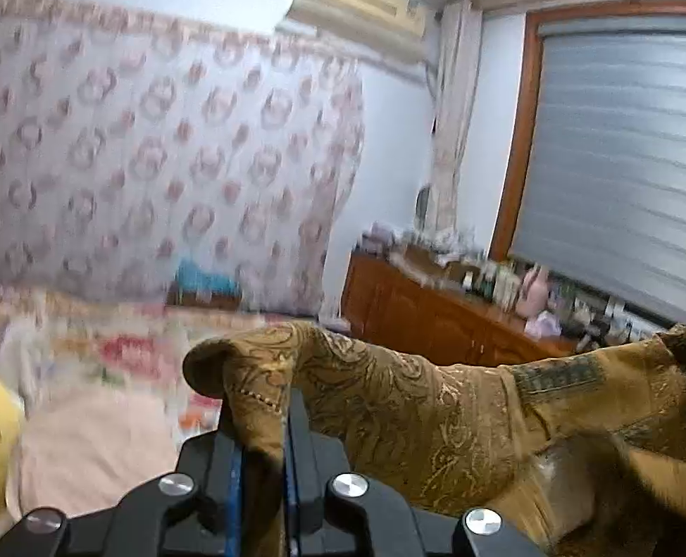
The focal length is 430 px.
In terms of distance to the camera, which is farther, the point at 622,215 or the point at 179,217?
the point at 179,217

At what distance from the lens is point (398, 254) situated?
2.355 m

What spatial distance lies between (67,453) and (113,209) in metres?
1.849

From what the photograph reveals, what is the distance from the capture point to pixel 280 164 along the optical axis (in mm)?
2285

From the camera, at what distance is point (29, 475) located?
31.2 centimetres

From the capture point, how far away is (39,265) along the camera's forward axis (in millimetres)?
1778

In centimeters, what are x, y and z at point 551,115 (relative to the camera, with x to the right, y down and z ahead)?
(114.7, -85.8, 201.9)

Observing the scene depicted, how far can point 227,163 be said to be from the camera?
2.161m

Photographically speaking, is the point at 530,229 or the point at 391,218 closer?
the point at 530,229

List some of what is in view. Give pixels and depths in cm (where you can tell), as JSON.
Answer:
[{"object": "small golden-brown patterned garment", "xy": [446, 420]}, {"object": "pink blanket", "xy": [93, 446], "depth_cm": 38.3}]

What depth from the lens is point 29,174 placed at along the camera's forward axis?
1639mm

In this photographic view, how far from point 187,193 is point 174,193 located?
0.071m

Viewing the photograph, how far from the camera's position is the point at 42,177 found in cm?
168.2

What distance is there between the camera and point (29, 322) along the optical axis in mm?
1053

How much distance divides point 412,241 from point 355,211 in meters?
0.536

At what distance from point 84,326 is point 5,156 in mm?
1116

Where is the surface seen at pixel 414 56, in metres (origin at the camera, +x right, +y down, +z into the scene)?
(0.483, -1.338, 2.380)

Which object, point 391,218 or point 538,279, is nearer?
point 538,279
